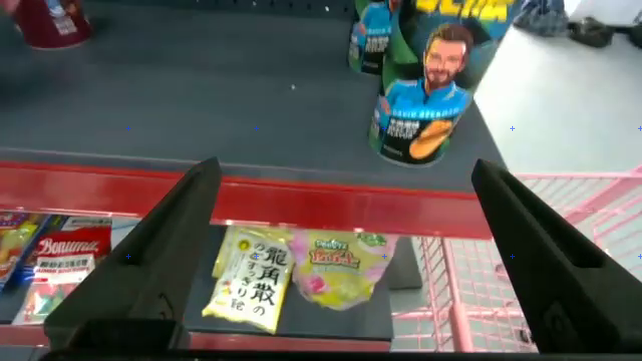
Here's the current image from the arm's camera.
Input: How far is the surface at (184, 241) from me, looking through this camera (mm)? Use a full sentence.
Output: In camera coordinates, the surface at (184, 241) has a depth of 94 mm.
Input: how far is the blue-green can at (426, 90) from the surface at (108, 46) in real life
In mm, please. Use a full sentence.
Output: Going straight from the surface at (108, 46) to the blue-green can at (426, 90) covers 342 mm.
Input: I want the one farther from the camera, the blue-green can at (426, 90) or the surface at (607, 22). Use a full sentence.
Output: Comparing the surface at (607, 22) and the blue-green can at (426, 90), the more distant object is the surface at (607, 22).
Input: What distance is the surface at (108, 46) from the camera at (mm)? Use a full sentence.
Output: From the lens, the surface at (108, 46) is about 356 mm away.
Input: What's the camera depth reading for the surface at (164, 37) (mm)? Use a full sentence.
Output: The surface at (164, 37) has a depth from the camera of 381 mm.
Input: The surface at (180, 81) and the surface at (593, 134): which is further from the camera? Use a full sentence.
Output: Of the surface at (180, 81) and the surface at (593, 134), the more distant from the viewpoint is the surface at (593, 134).
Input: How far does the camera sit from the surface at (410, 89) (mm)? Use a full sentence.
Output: The surface at (410, 89) sits 215 mm from the camera.
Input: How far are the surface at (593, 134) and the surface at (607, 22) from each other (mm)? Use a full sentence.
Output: The surface at (607, 22) lies at a distance from the surface at (593, 134) of about 1593 mm.
